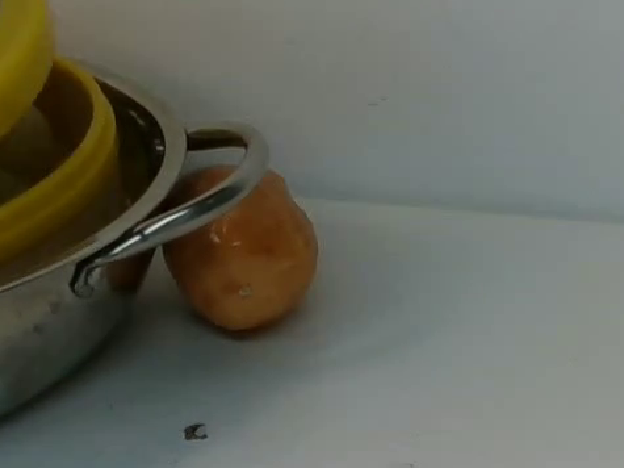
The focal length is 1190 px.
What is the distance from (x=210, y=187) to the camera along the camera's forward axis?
44.3 cm

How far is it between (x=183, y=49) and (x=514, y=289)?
8.02 inches

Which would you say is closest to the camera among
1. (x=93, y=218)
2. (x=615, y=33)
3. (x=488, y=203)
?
(x=93, y=218)

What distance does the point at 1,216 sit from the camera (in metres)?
0.404

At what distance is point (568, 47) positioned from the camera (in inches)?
21.23

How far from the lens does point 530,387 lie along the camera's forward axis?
0.440 meters

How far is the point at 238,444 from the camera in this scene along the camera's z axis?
0.419 metres

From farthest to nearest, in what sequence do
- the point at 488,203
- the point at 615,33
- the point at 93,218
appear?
1. the point at 488,203
2. the point at 615,33
3. the point at 93,218

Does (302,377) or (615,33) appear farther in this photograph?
(615,33)

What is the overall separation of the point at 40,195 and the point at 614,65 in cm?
26.4

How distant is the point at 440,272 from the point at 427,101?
3.67 inches

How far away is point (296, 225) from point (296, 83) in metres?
0.134

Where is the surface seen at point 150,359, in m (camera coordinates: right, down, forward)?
(-0.062, 0.049, 0.472)

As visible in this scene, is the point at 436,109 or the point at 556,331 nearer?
the point at 556,331

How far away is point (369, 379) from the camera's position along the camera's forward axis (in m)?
0.452

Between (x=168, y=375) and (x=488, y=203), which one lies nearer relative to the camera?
(x=168, y=375)

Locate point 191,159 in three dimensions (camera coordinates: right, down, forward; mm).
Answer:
(-46, -29, 486)

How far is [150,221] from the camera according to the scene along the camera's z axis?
42.1 cm

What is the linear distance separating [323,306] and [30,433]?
0.129m

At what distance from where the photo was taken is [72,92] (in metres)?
0.492

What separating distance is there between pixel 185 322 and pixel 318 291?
58mm

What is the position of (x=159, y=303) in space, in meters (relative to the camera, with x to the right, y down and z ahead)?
(-0.062, 0.029, 0.510)

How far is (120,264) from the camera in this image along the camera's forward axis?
424mm
